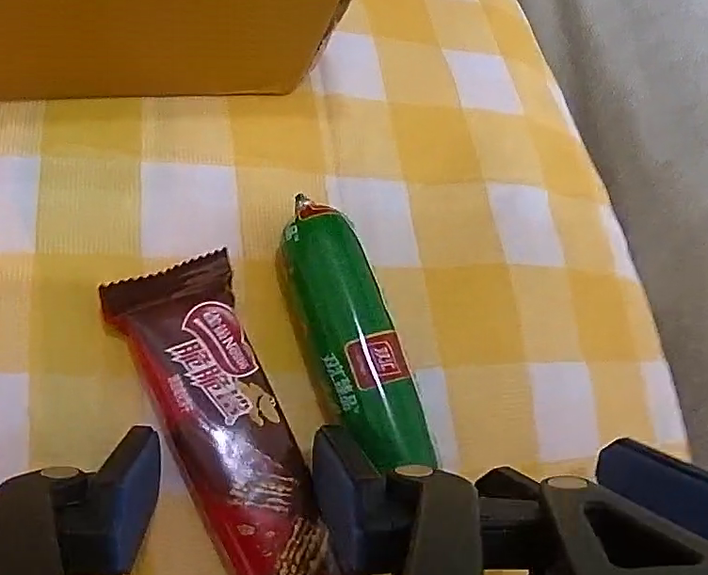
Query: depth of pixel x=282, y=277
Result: 0.192 m.
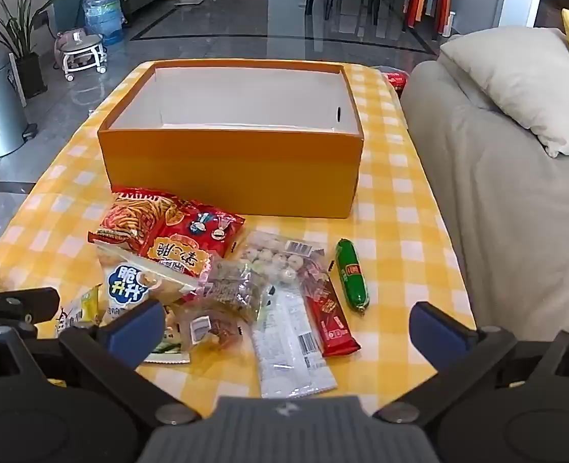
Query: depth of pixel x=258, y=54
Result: 2.021 m.
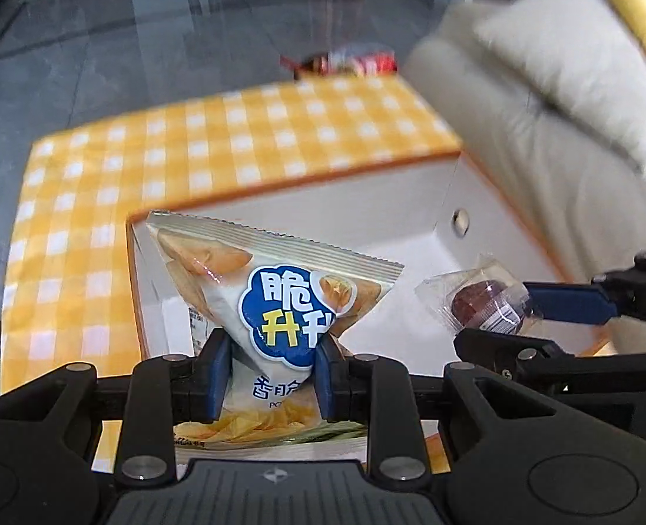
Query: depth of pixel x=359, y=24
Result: 1.835 m.
